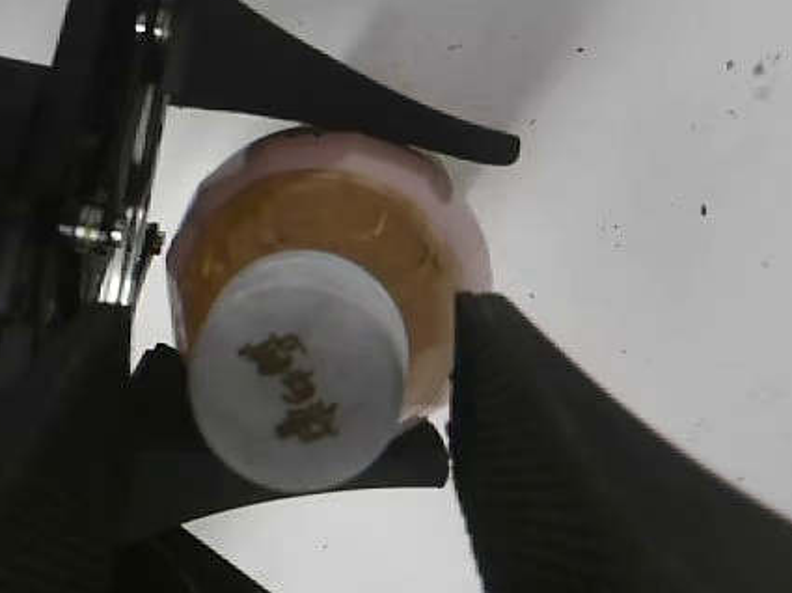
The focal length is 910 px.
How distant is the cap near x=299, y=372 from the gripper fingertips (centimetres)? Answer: 1.5 centimetres
